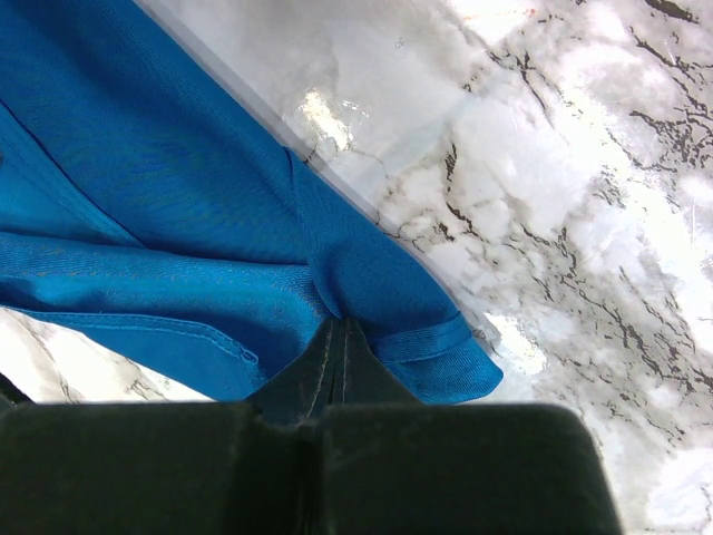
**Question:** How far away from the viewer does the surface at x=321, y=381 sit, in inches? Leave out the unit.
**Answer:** 3.5

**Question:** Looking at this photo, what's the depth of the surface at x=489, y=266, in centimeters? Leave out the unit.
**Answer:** 13.5

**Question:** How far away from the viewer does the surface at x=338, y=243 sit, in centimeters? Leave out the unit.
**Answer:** 13.6

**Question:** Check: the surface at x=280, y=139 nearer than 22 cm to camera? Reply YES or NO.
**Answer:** YES

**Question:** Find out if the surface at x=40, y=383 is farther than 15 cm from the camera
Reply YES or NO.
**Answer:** YES

